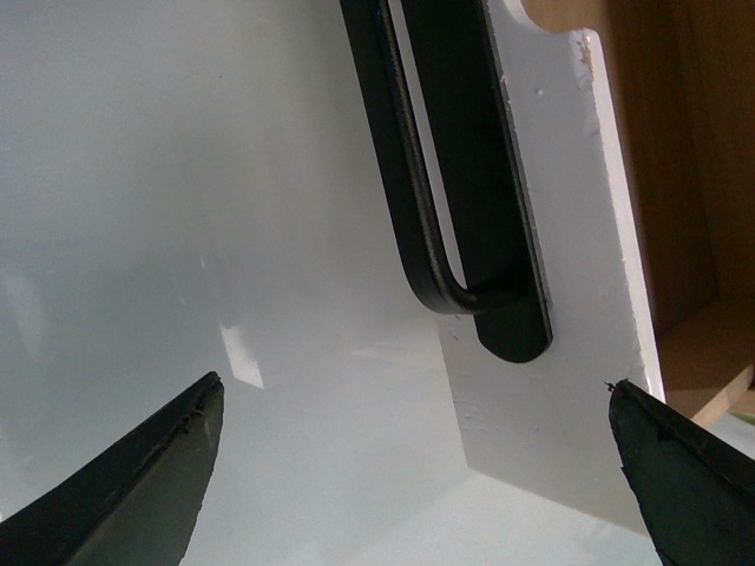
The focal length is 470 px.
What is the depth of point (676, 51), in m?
0.304
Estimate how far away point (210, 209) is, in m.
0.252
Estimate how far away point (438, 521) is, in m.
0.337
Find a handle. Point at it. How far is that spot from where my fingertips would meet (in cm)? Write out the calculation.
Where the fingertips would meet: pixel (414, 394), depth ≈ 10.0 cm
Handle: pixel (450, 35), depth ≈ 13.1 cm
Forward = object depth − fingertip depth = 13.1 − 10.0 = 3.1 cm
Right of the fingertips ≈ 1.2 cm
Down from the fingertips ≈ -9.4 cm
Total distance = √(forward² + right² + down²) = √(3.1² + 1.2² + (-9.4)²) = 10.0 cm
